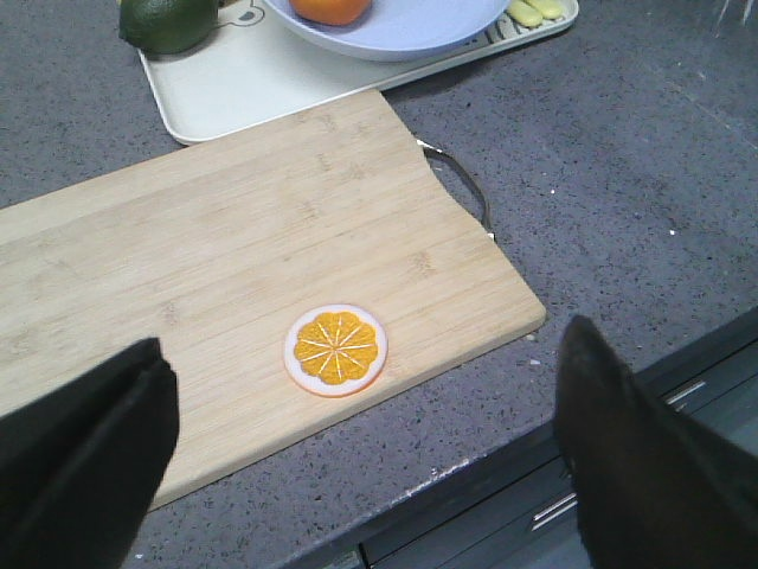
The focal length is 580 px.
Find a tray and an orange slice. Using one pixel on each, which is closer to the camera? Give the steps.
Tray: pixel (254, 74), depth ≈ 51.0 cm
Orange slice: pixel (335, 344), depth ≈ 32.7 cm
Compare the depths: 32.7 < 51.0
Closer to the camera: orange slice
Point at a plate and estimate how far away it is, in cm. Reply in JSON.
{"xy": [398, 30], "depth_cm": 53.9}
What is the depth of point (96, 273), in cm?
37.0
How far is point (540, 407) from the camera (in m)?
0.317
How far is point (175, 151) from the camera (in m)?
0.457
